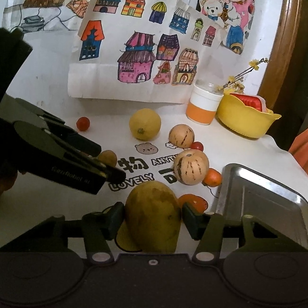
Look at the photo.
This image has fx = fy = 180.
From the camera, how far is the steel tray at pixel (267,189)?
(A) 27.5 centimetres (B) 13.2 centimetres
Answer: A
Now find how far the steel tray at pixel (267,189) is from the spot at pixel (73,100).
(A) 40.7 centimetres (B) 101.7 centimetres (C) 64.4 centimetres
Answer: A
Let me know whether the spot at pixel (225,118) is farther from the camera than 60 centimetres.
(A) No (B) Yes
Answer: A
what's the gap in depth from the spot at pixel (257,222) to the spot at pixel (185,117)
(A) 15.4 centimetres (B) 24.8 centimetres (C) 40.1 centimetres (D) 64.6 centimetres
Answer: C
